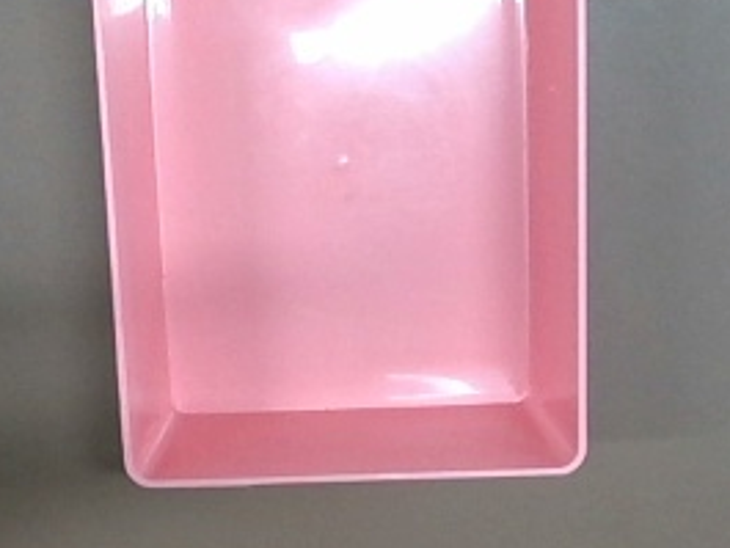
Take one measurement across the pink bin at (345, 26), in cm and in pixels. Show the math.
Real size: about 24.8 cm
Edge pixels: (104, 173), (583, 150)
Size in pixels = sqrt((583 - 104)^2 + (173 - 150)^2) = 480 px
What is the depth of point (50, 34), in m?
0.629
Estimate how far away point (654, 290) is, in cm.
64.1
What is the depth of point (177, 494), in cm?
67.3
